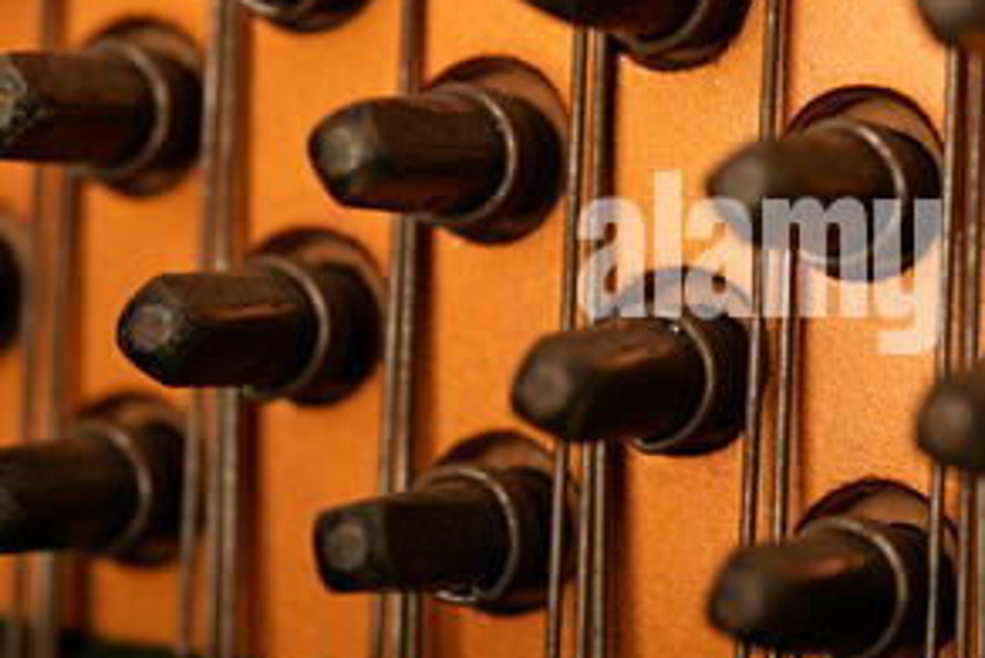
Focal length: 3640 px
the piano tuning pin @ (261,322) depth value - 248mm
the point at (494,305) depth - 251mm
depth of the point at (308,75) - 259mm
Distance (the piano tuning pin @ (261,322), the point at (308,75)) - 21mm
the point at (274,582) distance to camera - 263mm
